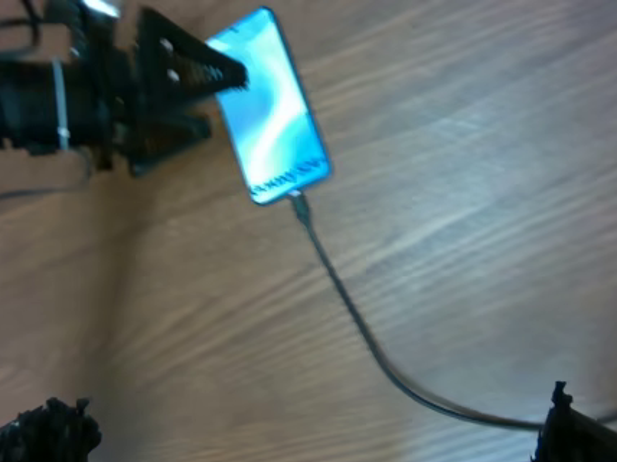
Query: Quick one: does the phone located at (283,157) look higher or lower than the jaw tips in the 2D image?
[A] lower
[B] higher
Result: [B] higher
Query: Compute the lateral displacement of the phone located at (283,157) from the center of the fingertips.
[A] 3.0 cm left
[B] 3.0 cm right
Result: [A] 3.0 cm left
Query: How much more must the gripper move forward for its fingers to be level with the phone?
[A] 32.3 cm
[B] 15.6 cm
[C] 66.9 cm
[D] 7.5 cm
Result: [A] 32.3 cm
